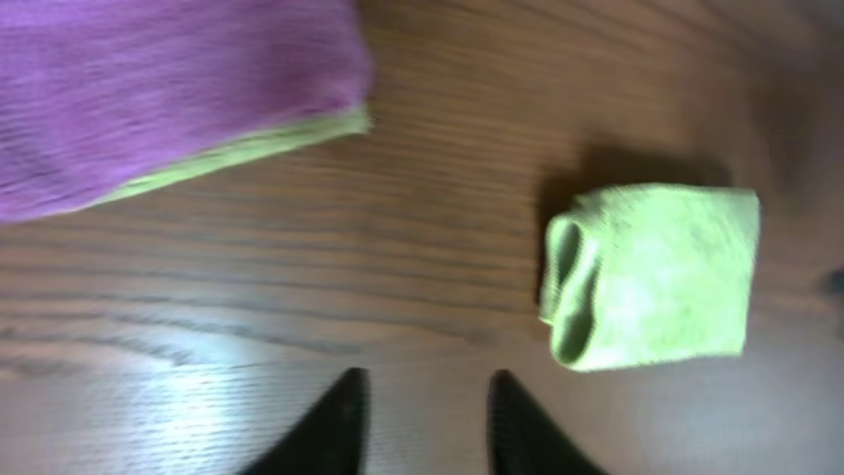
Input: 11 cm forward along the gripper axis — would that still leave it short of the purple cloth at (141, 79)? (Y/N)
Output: N
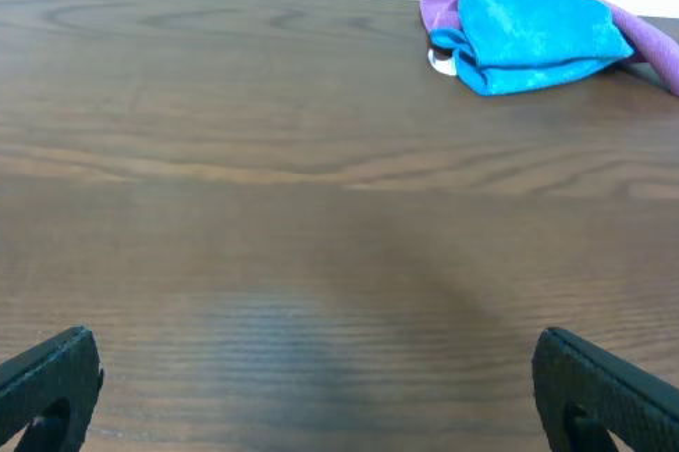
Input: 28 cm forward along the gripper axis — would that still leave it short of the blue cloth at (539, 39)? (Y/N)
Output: Y
